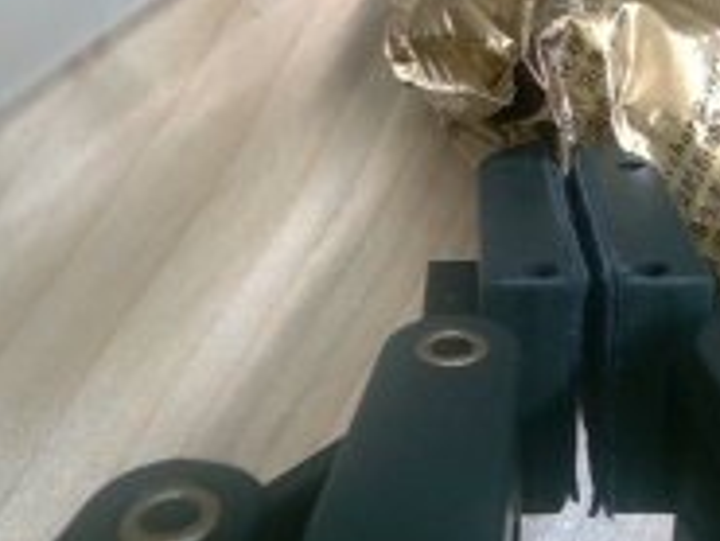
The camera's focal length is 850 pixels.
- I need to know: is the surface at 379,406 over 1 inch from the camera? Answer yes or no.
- Yes
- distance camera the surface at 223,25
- 12.8 centimetres
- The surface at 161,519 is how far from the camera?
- 6.3 centimetres
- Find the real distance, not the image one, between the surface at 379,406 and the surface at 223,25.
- 7.9 centimetres
